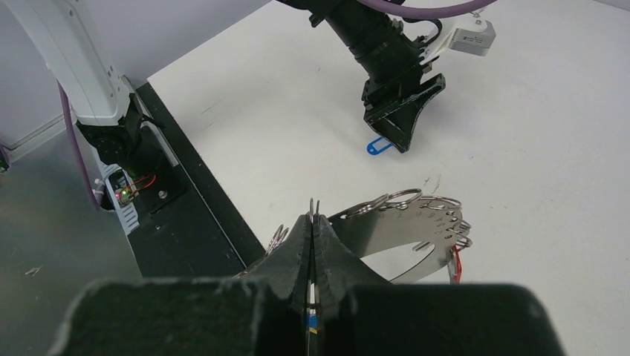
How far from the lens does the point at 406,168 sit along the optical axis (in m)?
0.46

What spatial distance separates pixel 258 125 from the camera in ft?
1.86

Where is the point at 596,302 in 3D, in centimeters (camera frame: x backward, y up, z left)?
(-33.2, -12.8, -29.3)

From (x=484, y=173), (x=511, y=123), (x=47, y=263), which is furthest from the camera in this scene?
(x=47, y=263)

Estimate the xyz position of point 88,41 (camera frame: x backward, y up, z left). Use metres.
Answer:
(-0.365, 0.161, 0.262)

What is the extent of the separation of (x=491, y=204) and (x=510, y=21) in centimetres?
37.3

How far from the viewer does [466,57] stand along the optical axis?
54.6 centimetres

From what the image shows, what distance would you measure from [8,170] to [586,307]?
98.5 cm

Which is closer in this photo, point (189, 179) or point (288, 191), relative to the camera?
point (288, 191)

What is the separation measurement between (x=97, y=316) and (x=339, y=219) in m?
0.14

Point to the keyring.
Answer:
[416,223]

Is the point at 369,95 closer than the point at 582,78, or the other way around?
the point at 369,95

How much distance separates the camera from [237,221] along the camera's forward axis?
479mm

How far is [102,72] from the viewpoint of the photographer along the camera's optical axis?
1.297 ft

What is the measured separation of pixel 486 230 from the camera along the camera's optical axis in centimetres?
39.3

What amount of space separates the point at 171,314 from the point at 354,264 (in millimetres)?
61

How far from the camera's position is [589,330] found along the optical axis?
1.054 feet

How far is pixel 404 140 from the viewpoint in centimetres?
42.6
